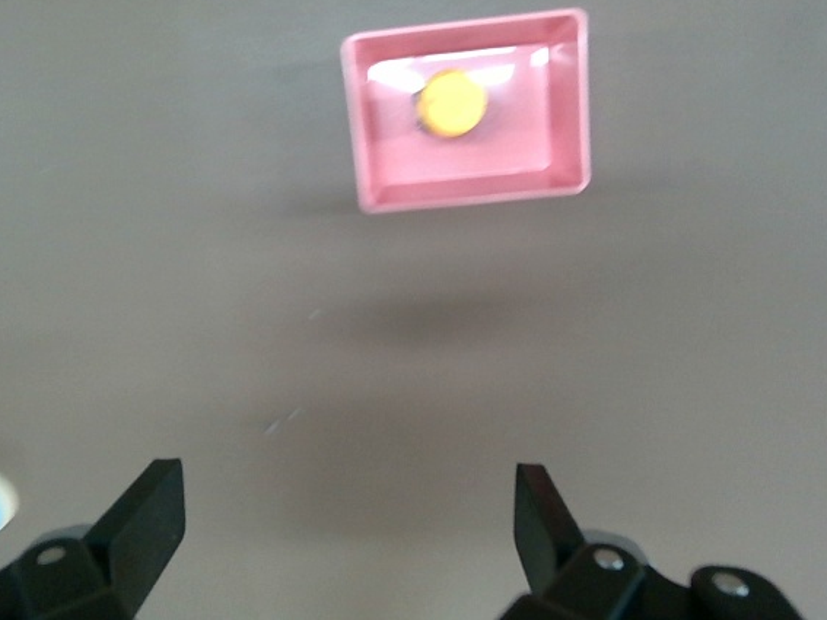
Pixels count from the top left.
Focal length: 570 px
* **Euclidean distance to the pink bin at (374,181) from fingertips:** 274 millimeters
* **Euclidean distance to the yellow button at (452,104) from fingertips:** 240 millimeters
